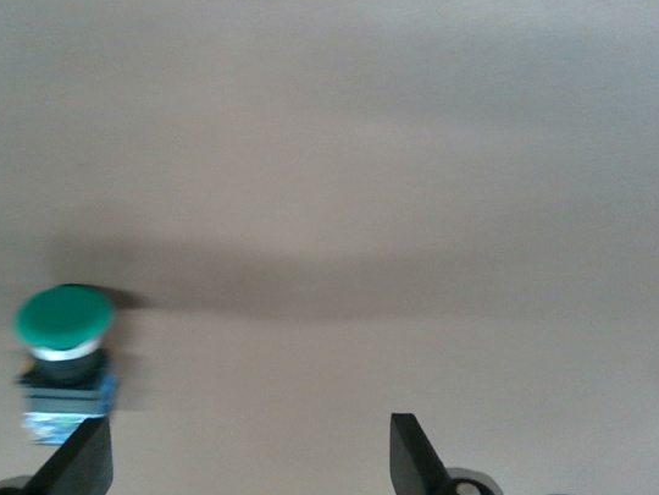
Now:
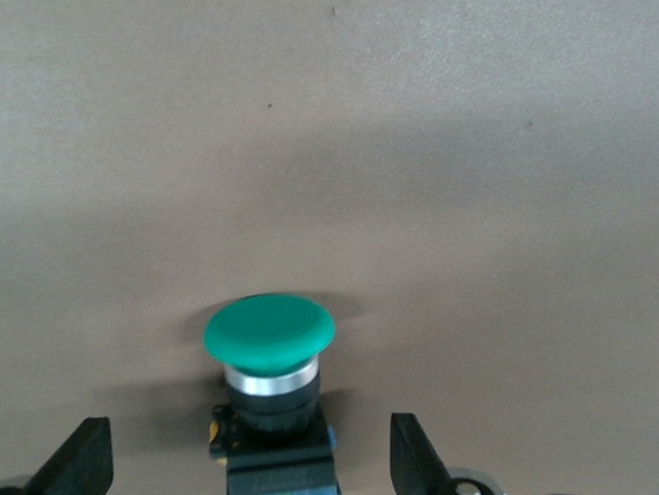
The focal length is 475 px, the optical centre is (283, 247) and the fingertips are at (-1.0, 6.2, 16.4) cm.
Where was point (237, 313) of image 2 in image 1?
[42, 305]
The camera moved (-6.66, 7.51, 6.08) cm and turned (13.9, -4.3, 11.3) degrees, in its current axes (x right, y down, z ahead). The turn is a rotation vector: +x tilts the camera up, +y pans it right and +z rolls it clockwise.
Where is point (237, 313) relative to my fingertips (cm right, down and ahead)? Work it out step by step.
Match in image 1: (42, 305)
Lens distortion: small
With the camera's turn undone = (42, 305) rotated by (-13.9, 4.3, -11.3) degrees = (98, 469)
Parallax in y = 469 - 313 = 156 px
Pixels from centre = 469 - 247 = 222 px
Depth = (focal length * move down - pixels from centre * move ahead) / parallax = (475 * 7.51 - 222 * 6.08) / 156 = (3567.25 - 1349.76) / 156 = 2217.49 / 156 = 14.2 cm
Right of the camera = (x - centre x) * depth / focal length = (237 - 283) * 14.2 / 475 = -1.4 cm
Down from the camera = (y - centre y) * depth / focal length = (313 - 247) * 14.2 / 475 = 2.0 cm
Offset = (right, down, depth) - fingertips = (-1.4, 2.0, 14.2) - (-1.0, 6.2, 16.4) = (-0.4, -4.2, -2.2) cm
Is that point where the fingertips would close? no
